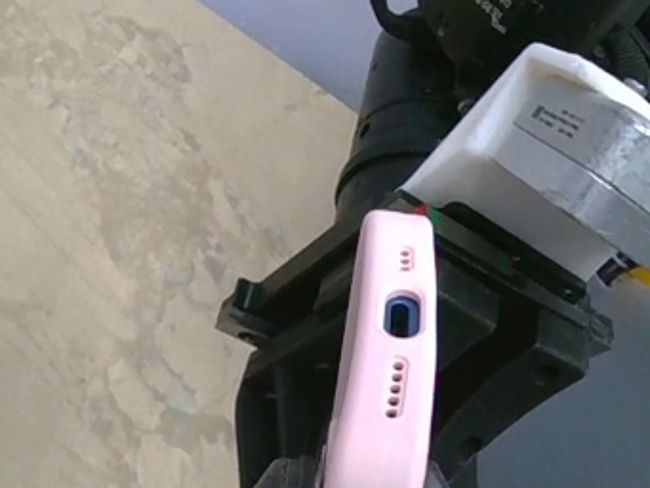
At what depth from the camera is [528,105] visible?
17.2cm

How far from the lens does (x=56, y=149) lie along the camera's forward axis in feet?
1.762

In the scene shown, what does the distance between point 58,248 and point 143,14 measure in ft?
0.859

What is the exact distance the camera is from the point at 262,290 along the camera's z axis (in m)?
0.257

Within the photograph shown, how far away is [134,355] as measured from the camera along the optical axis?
474mm

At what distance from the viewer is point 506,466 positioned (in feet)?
1.953

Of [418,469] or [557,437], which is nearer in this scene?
[418,469]

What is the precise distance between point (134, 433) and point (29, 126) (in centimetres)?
21.2

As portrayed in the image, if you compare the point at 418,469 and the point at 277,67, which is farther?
the point at 277,67

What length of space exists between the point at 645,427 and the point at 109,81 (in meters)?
0.556

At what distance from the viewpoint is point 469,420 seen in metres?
0.219

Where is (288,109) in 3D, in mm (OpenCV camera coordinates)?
(-28, -112, 721)

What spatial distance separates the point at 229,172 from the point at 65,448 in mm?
265

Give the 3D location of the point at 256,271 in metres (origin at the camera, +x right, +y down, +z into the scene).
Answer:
(-0.046, 0.020, 0.574)

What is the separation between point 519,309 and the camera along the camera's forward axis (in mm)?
207

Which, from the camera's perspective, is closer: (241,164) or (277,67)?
(241,164)

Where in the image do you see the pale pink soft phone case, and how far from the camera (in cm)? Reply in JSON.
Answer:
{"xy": [385, 372], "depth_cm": 11.3}

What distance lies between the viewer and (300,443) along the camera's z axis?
0.236 meters
